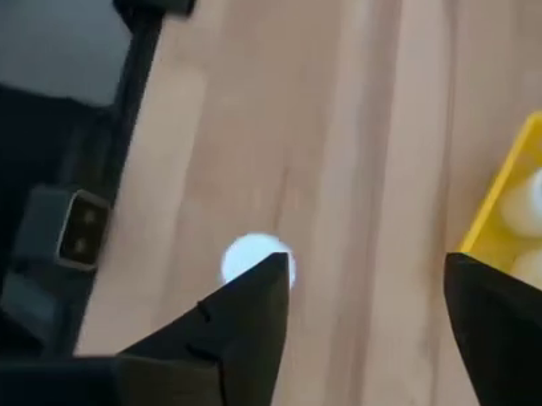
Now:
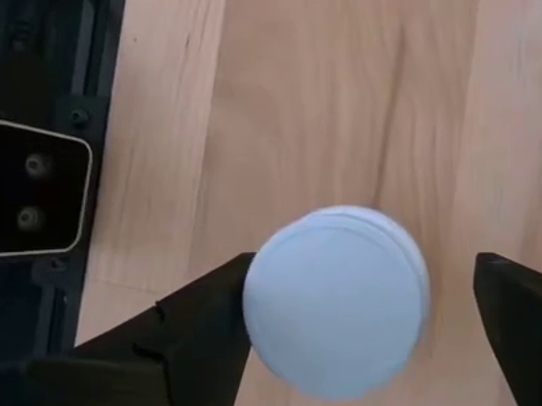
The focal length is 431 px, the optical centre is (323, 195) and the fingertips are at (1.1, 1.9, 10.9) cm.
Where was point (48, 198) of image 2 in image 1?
[89, 235]
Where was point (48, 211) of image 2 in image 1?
[88, 243]
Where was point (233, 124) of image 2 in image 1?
[194, 208]
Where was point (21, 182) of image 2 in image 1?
[81, 225]
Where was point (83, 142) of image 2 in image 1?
[107, 207]
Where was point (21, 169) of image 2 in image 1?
[83, 218]
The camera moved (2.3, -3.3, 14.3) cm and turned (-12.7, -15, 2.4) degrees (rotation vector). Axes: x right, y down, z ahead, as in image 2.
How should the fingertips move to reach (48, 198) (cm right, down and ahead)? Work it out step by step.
Match in image 1: (89, 235)
Lens distortion: small
Without the rotation = (89, 235) rotated by (12.7, 15, -2.4) degrees = (219, 146)
Parallax in x = 219 − 48 = 171 px
Pixels from centre = 219 − 323 = -104 px
Depth = (focal length × move right − pixels from centre × move ahead) / parallax = (431 × 2.3 − (-104) × 14.3) / 171 = (991.3 − (-1487.2)) / 171 = 2478.5 / 171 = 14.5 cm
Right of the camera = (x − centre x) × depth / focal length = (48 − 323) × 14.5 / 431 = -9.3 cm
Down from the camera = (y − centre y) × depth / focal length = (198 − 195) × 14.5 / 431 = 0.1 cm
Offset = (right, down, depth) − fingertips = (-9.3, 0.1, 14.5) − (1.1, 1.9, 10.9) = (-10.4, -1.8, 3.6) cm
Between the fingers? no
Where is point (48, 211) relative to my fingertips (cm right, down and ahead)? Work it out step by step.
Match in image 1: (88, 243)
Lens distortion: small
Without the rotation = (88, 243) rotated by (12.7, 15, -2.4) degrees = (219, 153)
Parallax in x = 219 − 48 = 171 px
Pixels from centre = 219 − 323 = -104 px
Depth = (focal length × move right − pixels from centre × move ahead) / parallax = (431 × 2.3 − (-104) × 14.3) / 171 = (991.3 − (-1487.2)) / 171 = 2478.5 / 171 = 14.5 cm
Right of the camera ≈ -9.4 cm
Down from the camera ≈ 0.5 cm
Offset = (right, down, depth) − fingertips = (-9.4, 0.5, 14.5) − (1.1, 1.9, 10.9) = (-10.5, -1.4, 3.6) cm
Between the fingers? no
